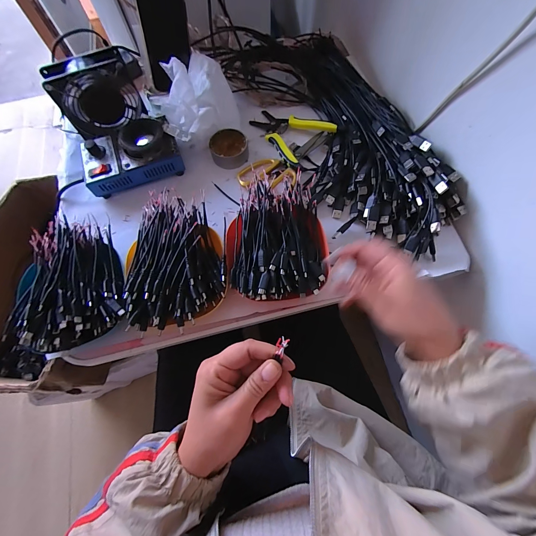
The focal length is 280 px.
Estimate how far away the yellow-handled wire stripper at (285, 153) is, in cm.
49.2
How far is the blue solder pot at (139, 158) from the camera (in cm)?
45.8
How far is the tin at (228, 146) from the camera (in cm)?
48.0
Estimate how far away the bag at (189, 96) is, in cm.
48.5
